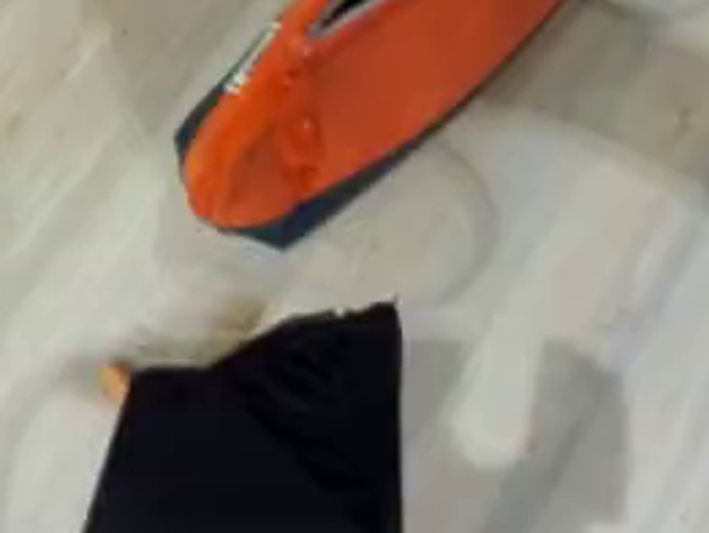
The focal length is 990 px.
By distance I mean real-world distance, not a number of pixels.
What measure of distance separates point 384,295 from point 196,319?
87 millimetres

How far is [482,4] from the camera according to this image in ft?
1.373

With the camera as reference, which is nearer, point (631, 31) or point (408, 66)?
point (408, 66)

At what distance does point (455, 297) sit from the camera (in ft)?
1.540

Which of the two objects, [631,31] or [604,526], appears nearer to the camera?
[604,526]

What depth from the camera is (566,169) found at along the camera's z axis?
1.588 ft

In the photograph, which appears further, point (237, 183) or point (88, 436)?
point (88, 436)

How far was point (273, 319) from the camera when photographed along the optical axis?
0.460 meters

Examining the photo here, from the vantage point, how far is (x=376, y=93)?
409mm

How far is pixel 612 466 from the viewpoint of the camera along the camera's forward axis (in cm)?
46.2

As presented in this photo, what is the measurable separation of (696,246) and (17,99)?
33.4cm

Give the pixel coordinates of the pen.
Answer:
[112, 382]

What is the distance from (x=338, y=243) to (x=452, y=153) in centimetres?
7.2

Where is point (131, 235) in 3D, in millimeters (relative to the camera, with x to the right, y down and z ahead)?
(-102, -14, 463)

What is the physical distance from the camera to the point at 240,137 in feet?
1.307

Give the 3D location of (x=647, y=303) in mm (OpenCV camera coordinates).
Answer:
(144, 18, 476)

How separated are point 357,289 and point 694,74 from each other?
0.677ft

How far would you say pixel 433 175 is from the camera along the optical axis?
18.85 inches
